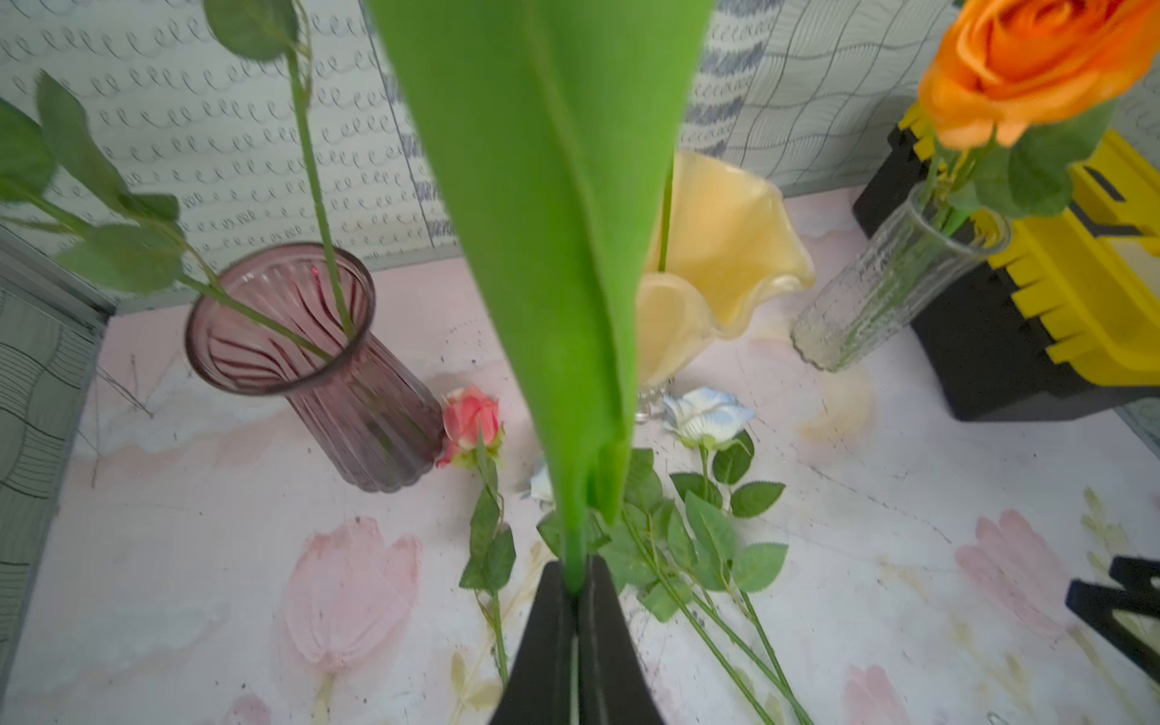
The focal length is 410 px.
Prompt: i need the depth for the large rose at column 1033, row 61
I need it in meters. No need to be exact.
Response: 0.16

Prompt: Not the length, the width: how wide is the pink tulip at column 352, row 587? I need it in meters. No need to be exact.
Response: 0.11

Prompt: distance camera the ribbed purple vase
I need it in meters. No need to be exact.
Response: 0.29

